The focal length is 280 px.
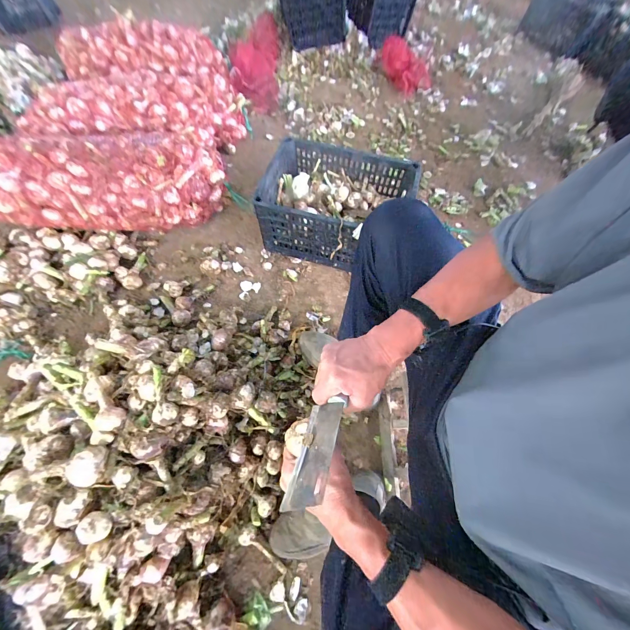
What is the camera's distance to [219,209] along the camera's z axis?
1.014 m

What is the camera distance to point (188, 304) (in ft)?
2.796

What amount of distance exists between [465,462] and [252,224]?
955 millimetres

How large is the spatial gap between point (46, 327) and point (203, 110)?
0.930 meters

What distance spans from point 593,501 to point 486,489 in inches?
3.56

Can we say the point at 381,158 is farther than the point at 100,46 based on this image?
No

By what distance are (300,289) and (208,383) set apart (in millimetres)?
432

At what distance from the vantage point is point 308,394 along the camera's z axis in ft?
2.513

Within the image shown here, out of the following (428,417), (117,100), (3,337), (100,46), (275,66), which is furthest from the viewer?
(275,66)

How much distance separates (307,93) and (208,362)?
1.509m

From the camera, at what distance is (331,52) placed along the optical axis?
159.4 cm

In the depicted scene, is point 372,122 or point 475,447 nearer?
point 475,447

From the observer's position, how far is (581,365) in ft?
0.721

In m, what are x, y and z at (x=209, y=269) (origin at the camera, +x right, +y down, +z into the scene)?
(-0.340, -0.145, 0.889)

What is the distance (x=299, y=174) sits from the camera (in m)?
0.907

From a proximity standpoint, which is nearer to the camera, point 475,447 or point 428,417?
point 475,447

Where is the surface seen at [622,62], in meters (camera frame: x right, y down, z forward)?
(1.781, -1.463, 1.596)

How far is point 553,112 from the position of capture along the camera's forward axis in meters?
1.453

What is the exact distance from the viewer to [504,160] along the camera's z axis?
4.213 ft

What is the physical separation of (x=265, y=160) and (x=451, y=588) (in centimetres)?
148.7

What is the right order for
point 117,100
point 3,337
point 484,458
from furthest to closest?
point 117,100 > point 3,337 > point 484,458

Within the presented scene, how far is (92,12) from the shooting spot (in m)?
1.644

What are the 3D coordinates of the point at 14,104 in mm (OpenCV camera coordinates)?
(-1252, -875, 1147)
